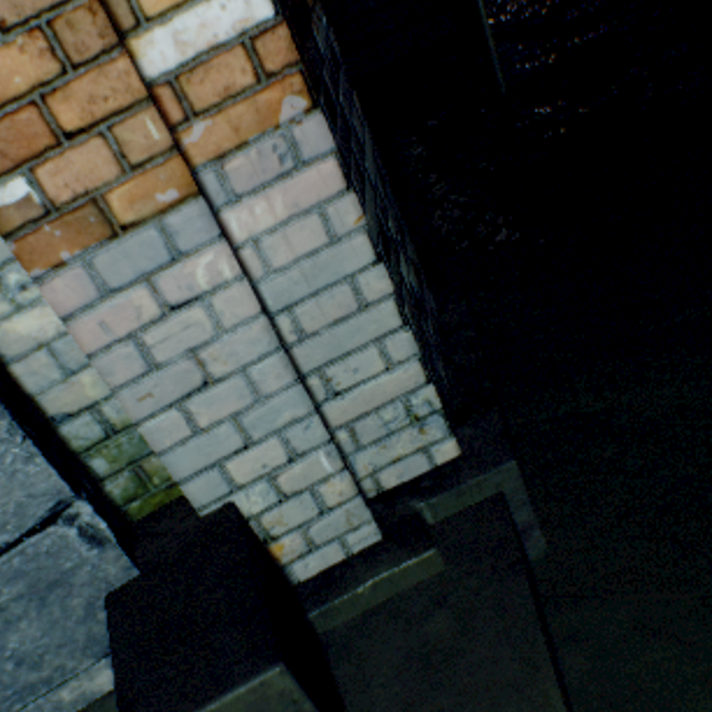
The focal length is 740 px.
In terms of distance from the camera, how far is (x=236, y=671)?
52.3 inches

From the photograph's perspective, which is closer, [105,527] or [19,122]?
[19,122]

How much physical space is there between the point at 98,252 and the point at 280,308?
47 centimetres

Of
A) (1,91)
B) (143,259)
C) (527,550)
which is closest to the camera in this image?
(1,91)

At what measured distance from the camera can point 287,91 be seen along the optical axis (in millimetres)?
1502

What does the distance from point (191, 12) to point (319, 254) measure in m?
0.55

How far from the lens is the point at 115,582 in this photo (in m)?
1.61

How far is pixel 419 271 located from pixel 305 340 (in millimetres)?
903

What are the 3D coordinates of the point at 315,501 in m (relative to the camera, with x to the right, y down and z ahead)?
(-0.11, 0.36, 1.80)

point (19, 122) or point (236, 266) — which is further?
point (236, 266)

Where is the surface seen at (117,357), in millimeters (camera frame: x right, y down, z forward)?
(-488, 3, 1476)

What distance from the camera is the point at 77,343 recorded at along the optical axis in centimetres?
144

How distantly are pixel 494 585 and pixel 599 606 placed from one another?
408mm

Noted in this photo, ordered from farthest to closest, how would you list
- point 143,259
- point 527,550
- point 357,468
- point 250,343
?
point 527,550 → point 357,468 → point 250,343 → point 143,259

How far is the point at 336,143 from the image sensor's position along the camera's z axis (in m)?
1.65

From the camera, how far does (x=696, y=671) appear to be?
6.01ft

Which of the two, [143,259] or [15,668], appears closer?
[143,259]

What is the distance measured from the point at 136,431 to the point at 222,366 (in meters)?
0.30

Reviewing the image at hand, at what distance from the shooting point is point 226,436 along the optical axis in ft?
5.38

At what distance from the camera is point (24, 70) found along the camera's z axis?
1.21 m

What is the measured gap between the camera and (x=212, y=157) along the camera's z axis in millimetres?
1518

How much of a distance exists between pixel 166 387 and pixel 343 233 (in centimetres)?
52

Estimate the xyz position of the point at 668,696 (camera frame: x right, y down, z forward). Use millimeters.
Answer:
(726, 803, 1792)
